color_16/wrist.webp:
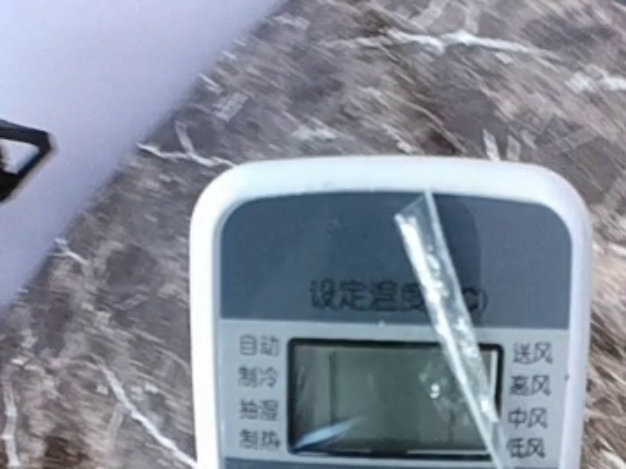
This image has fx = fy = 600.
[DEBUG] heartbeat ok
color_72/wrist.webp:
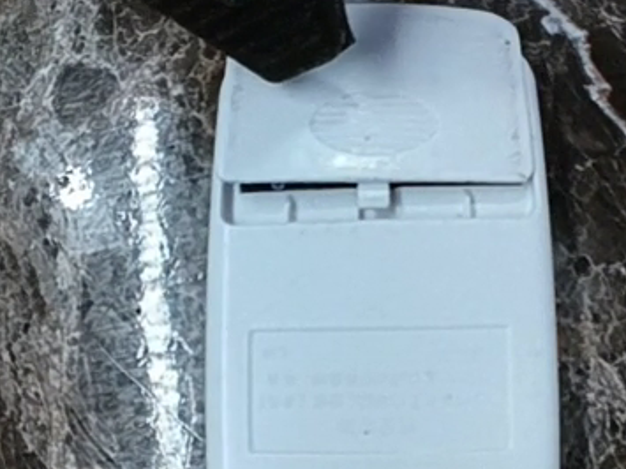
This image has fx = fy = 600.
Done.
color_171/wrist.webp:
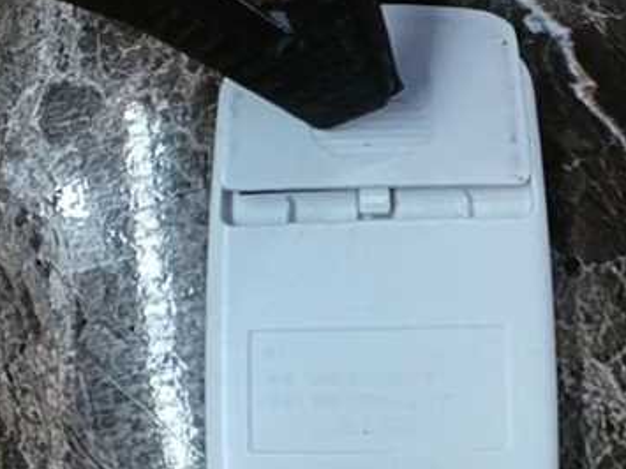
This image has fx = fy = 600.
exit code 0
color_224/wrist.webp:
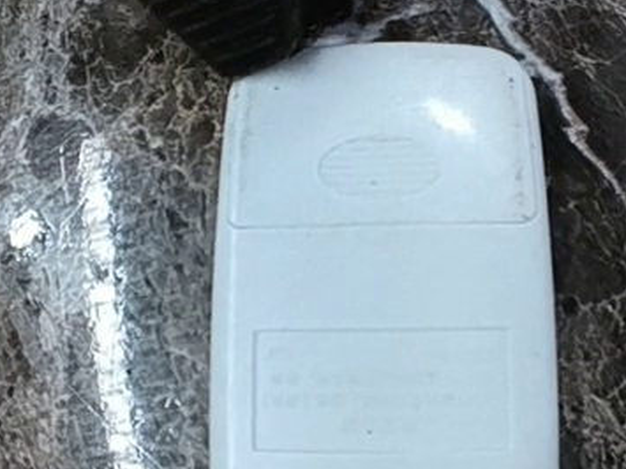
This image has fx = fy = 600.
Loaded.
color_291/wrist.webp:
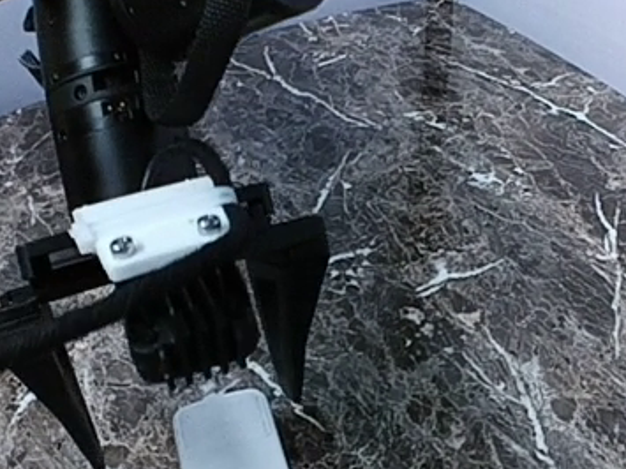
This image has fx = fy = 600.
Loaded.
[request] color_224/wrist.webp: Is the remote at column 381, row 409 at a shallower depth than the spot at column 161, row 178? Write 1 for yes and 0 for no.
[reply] 1
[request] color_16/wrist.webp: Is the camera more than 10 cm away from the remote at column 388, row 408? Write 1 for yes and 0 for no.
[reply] 0
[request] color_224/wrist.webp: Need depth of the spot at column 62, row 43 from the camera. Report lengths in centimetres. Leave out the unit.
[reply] 13.3
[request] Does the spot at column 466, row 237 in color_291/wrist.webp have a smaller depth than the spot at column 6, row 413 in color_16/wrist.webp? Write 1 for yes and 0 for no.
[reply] 1
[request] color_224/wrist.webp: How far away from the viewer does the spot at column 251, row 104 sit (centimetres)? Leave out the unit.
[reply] 10.0
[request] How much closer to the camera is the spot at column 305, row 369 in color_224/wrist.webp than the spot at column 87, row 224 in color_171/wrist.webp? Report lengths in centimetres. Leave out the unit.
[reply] 3.4
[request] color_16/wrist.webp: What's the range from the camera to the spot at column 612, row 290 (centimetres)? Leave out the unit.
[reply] 29.8
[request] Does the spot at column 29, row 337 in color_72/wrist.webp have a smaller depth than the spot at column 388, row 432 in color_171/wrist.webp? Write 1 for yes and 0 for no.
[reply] 0
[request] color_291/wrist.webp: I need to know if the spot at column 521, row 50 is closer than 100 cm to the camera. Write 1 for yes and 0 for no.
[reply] 1
